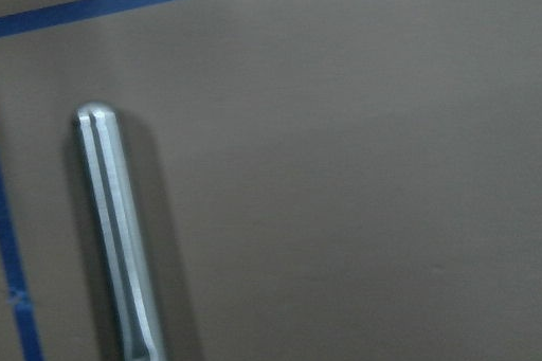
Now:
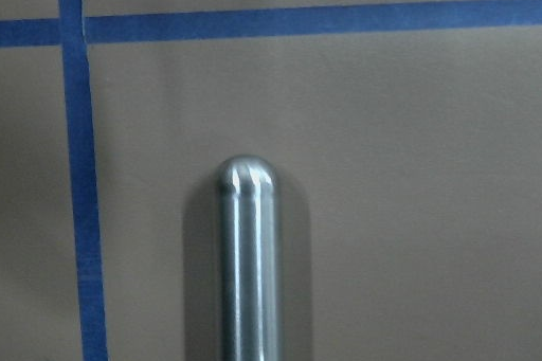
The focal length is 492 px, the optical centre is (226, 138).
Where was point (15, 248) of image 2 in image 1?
out of view
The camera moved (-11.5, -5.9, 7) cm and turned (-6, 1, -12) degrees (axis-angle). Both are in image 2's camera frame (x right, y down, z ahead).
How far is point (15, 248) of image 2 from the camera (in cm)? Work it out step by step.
Same point in image 1: out of view, so can't triangulate
Estimated depth ≈ 18.7 cm
